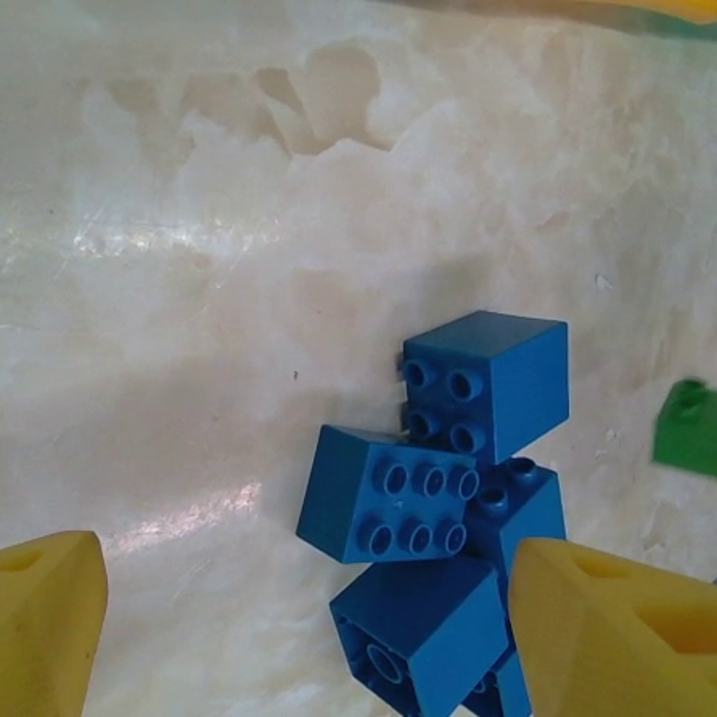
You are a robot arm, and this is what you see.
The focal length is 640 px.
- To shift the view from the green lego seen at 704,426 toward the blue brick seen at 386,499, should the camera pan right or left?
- Left
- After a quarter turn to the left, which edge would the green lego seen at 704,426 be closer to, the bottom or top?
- Top
